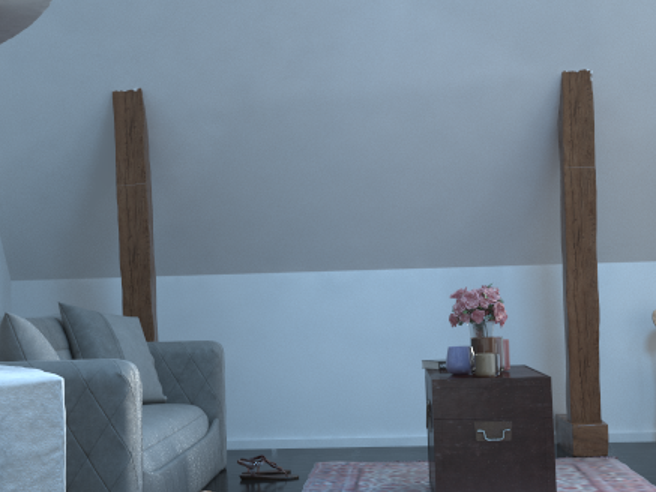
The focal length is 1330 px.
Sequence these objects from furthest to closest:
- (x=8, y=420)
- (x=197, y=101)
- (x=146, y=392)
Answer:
1. (x=197, y=101)
2. (x=146, y=392)
3. (x=8, y=420)

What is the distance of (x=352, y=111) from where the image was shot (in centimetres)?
666

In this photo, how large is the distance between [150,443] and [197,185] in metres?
2.37

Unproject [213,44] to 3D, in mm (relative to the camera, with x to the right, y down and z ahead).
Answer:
(-556, -985, 6432)

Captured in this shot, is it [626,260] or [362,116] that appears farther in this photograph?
[626,260]

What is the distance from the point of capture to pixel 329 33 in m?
6.39

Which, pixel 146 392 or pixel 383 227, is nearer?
pixel 146 392

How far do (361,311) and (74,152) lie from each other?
5.81 feet

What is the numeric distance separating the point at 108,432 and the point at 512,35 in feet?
10.4

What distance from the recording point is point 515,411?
481cm

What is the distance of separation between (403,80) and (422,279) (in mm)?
1247

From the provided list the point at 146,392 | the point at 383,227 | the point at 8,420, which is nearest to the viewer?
the point at 8,420

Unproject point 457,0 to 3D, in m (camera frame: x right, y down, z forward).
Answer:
(0.61, -1.16, 6.27)

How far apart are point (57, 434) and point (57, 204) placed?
16.1 ft

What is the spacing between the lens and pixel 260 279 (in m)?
7.32

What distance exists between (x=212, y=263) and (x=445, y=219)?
4.23 feet

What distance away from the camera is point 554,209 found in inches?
276

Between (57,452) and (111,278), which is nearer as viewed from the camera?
(57,452)

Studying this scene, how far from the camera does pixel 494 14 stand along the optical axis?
6.31 meters

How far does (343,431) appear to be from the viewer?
7263mm

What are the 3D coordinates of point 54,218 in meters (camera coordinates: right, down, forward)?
(-1.47, -0.15, 7.11)

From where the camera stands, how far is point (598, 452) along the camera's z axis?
659cm

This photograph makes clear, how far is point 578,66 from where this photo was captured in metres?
6.49
